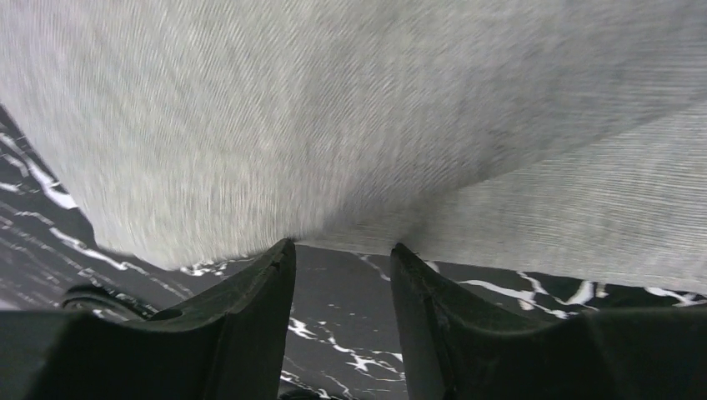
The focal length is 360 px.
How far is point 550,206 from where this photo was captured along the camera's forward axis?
0.390 ft

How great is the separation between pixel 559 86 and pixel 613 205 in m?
0.046

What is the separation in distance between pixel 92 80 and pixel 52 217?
0.423ft

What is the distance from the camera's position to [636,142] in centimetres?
9.8

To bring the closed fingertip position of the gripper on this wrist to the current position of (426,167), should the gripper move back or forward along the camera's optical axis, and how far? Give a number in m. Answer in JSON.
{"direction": "back", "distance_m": 0.027}

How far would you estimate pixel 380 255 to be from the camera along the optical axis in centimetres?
15.9

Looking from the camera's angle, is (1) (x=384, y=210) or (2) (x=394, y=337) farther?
(2) (x=394, y=337)

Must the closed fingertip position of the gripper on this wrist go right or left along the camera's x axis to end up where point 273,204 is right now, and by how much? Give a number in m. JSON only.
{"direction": "left", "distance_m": 0.029}

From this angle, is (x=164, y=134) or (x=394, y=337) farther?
(x=394, y=337)

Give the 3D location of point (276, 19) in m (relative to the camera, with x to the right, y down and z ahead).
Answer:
(-0.020, -0.053, 0.103)

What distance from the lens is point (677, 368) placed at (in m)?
0.030

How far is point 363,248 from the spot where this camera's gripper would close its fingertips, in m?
0.013

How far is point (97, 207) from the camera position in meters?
0.196

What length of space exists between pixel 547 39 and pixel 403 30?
1.41 inches

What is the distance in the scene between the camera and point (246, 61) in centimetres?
11.5

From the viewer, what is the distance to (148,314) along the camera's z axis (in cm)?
27.9

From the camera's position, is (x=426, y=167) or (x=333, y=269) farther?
(x=333, y=269)

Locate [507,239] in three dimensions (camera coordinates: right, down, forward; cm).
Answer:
(5.9, 1.3, 13.3)

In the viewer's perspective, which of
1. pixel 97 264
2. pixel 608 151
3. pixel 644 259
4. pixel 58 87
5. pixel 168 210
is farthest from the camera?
pixel 97 264

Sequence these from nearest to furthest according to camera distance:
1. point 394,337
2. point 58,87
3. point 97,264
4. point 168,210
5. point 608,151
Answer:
point 608,151 < point 58,87 < point 168,210 < point 394,337 < point 97,264

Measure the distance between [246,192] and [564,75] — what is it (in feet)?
0.397

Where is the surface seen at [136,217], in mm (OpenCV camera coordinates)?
(-113, 7, 192)

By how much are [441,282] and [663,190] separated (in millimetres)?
73

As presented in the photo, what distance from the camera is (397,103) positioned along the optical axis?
110 mm

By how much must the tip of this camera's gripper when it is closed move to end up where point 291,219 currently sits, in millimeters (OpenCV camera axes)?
(-22, -11, 9)

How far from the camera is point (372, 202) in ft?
0.456

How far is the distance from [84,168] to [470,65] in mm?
183
